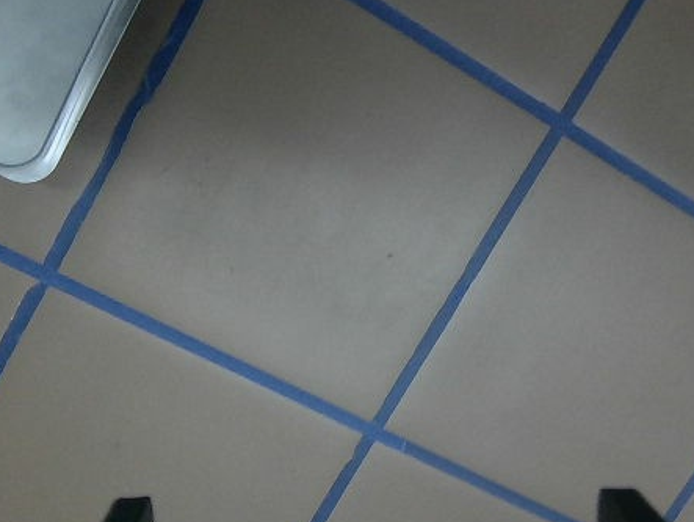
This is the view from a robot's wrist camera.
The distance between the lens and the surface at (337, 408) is 49 centimeters.
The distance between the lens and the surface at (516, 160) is 47 centimeters.
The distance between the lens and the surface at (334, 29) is 43 centimeters.
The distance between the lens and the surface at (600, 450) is 53 centimeters.
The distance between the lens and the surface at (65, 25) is 37 centimeters.
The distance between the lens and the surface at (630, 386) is 52 centimeters.
